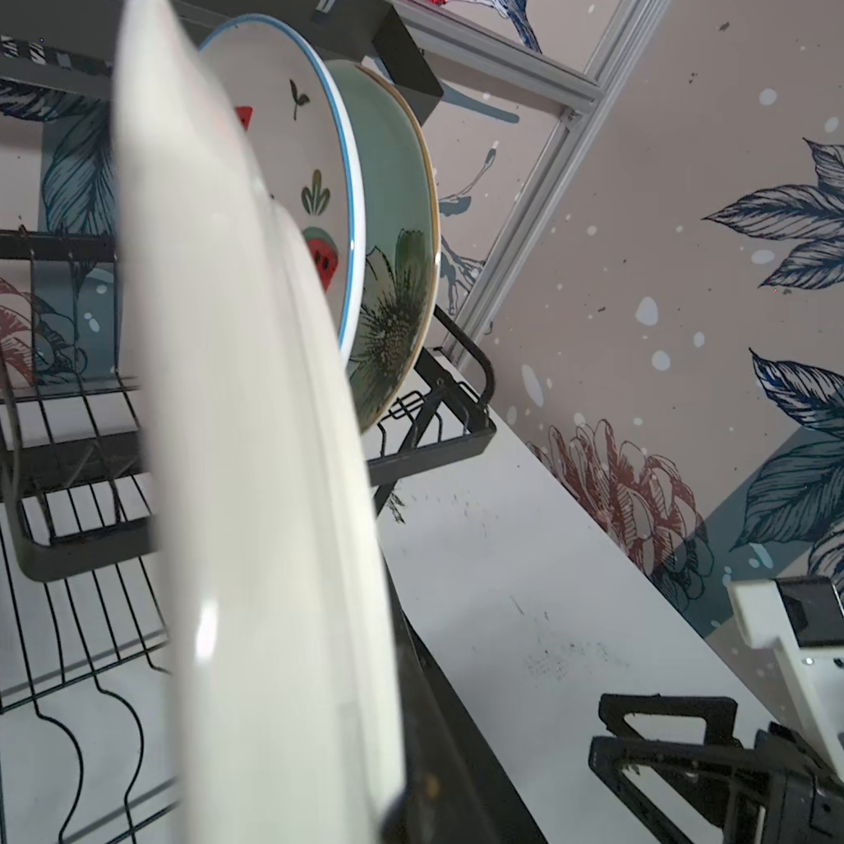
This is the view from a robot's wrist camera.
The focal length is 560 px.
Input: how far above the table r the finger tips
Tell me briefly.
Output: The tips are 33.7 cm up.
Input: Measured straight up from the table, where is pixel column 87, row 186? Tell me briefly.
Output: It's 19.2 cm up.
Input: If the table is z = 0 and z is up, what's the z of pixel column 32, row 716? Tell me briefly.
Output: It's 2.1 cm up.
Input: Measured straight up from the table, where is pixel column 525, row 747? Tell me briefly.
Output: It's 0.0 cm up.
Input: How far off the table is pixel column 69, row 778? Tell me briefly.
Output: It's 2.1 cm up.
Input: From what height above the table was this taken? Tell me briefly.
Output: It's 42.6 cm up.
